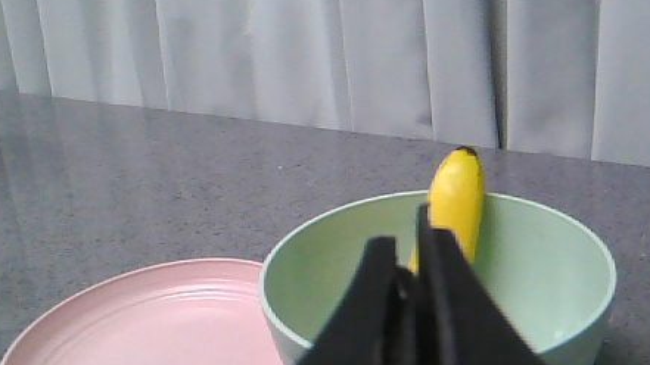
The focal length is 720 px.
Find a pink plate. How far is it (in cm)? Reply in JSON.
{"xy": [149, 361], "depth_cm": 49.4}
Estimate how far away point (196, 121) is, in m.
1.033
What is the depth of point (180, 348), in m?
0.506
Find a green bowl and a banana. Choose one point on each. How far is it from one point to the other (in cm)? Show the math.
Green bowl: at (543, 265), depth ≈ 47.1 cm
Banana: at (457, 187), depth ≈ 47.4 cm
Offset across the image ≈ 7.4 cm
Depth offset = 47.4 - 47.1 = 0.3 cm
Straight-line distance = sqrt(offset across the image^2 + depth offset^2) = sqrt(7.4^2 + 0.3^2) = 7.4 cm
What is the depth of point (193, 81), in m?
1.054
